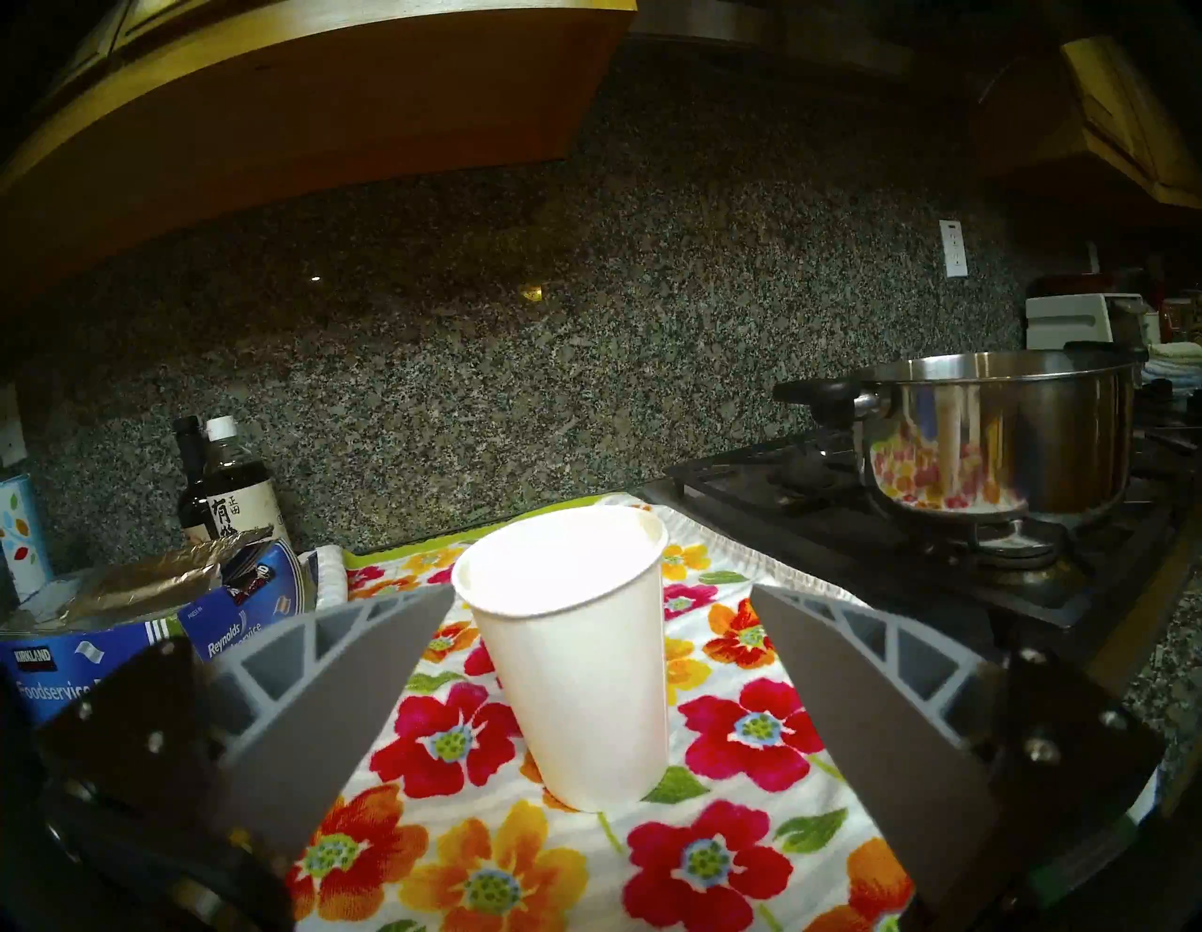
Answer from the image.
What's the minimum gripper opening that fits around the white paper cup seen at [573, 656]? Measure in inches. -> 2.5in
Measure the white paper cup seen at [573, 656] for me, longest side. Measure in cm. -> 12.3cm
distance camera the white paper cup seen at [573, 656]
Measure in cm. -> 14.4cm
